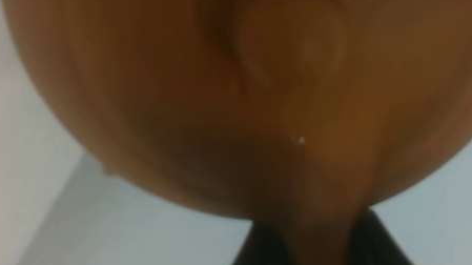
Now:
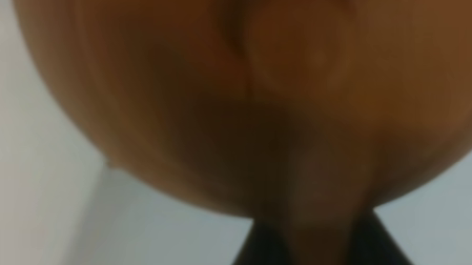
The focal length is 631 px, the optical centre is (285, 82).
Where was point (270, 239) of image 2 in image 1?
on the gripper
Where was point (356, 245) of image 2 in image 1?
on the gripper
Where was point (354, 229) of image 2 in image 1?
on the gripper
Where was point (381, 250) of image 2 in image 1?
on the gripper
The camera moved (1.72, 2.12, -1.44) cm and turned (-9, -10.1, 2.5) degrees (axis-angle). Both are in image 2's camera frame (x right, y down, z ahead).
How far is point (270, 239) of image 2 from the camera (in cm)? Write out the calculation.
Same point in image 1: it moves with the camera, so can't triangulate
Depth ~ 10.4 cm
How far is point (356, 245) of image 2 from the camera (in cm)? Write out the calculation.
Same point in image 1: it moves with the camera, so can't triangulate
Depth ~ 10.2 cm
